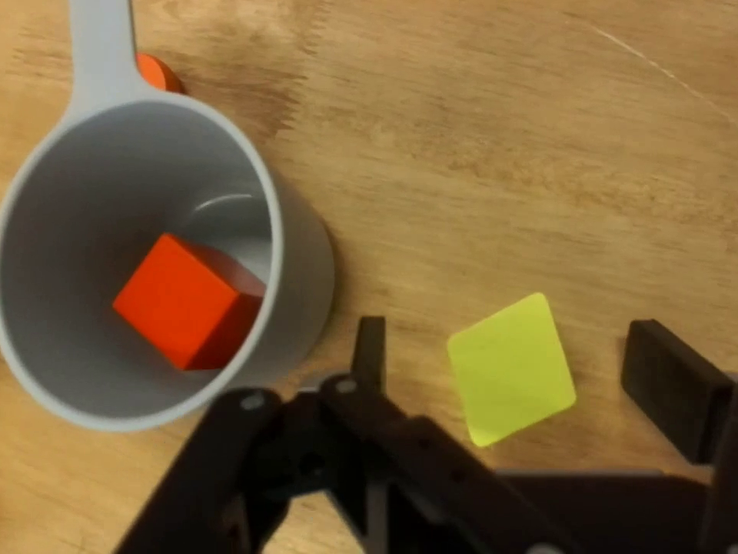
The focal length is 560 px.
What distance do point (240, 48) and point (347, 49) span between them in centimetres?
4.3

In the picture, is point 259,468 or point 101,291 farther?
point 101,291

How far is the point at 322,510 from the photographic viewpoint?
184 mm

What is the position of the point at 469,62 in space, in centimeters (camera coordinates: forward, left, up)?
(18.9, -3.4, 7.2)

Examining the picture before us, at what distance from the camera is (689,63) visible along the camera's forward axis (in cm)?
16.9

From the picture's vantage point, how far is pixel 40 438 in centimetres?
21.8

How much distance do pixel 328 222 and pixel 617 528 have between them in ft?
0.450

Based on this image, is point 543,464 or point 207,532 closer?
point 207,532

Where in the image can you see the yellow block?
(511, 372)

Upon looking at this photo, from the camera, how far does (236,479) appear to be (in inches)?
3.64

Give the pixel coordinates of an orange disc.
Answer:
[158, 73]

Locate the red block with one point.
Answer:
(173, 300)

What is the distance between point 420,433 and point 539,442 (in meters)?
0.087

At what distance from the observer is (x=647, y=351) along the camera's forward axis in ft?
0.475

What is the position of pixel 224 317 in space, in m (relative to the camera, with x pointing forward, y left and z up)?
(0.156, 0.039, -0.011)

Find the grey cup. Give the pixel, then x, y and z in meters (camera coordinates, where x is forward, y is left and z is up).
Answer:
(302, 269), at (0.147, 0.017, 0.002)

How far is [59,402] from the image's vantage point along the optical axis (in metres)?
0.145

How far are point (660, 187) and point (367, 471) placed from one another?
0.416 feet

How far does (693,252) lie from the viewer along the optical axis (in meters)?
0.162

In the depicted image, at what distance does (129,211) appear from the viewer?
0.182 m

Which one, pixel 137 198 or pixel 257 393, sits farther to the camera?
pixel 137 198
